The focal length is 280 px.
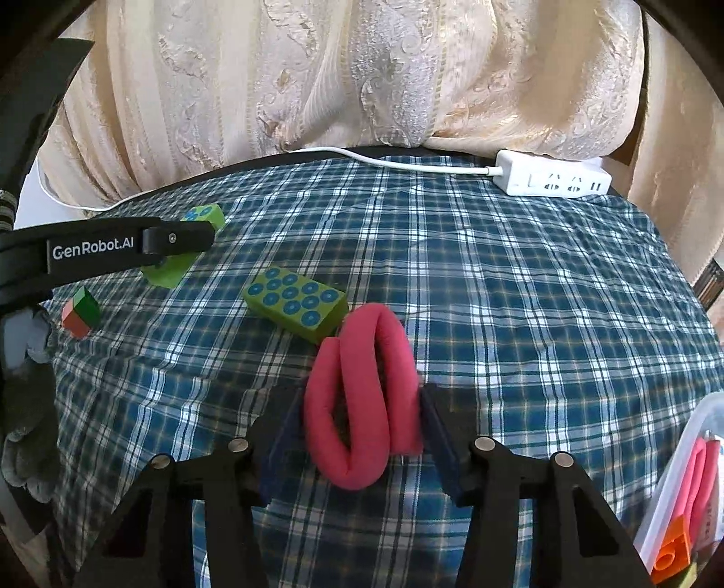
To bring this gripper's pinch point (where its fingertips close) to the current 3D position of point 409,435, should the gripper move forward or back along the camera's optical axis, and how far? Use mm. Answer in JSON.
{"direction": "back", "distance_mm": 31}

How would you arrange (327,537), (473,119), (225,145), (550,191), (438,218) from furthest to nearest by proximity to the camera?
1. (225,145)
2. (473,119)
3. (550,191)
4. (438,218)
5. (327,537)

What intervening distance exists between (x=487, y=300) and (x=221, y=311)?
0.573 ft

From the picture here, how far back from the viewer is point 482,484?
0.061 meters

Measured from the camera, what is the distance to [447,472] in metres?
0.072

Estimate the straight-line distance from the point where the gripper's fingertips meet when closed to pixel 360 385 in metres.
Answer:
0.030

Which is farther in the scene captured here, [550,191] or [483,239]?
[550,191]

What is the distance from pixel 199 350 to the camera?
0.505ft

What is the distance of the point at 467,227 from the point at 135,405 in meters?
0.281

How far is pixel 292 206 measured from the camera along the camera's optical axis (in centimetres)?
25.4

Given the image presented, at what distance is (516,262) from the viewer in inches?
7.14

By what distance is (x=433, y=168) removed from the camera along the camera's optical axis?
10.45 inches

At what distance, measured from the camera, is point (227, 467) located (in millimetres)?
63

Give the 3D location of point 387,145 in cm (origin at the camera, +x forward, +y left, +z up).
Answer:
(32.1, -3.1, 23.1)

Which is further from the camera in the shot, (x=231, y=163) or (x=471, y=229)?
(x=231, y=163)

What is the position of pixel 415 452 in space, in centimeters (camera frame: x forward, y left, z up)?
(9.9, -2.0, -5.2)

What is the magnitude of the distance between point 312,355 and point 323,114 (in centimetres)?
31.7

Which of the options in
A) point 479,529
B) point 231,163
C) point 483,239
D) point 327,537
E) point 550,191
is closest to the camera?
point 479,529

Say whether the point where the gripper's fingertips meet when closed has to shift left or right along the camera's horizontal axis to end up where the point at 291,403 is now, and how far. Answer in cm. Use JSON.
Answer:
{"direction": "left", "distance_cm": 2.8}

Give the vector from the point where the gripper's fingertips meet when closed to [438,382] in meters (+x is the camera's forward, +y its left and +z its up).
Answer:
(0.002, -0.035, 0.005)

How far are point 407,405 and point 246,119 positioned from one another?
16.62 inches

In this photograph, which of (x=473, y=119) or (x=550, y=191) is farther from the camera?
(x=473, y=119)

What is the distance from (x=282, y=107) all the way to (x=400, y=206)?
0.790 feet

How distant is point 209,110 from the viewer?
0.286 metres

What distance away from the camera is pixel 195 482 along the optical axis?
2.30 inches

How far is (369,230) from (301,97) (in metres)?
0.244

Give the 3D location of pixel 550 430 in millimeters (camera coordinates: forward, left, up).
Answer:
(106, -91, -55)
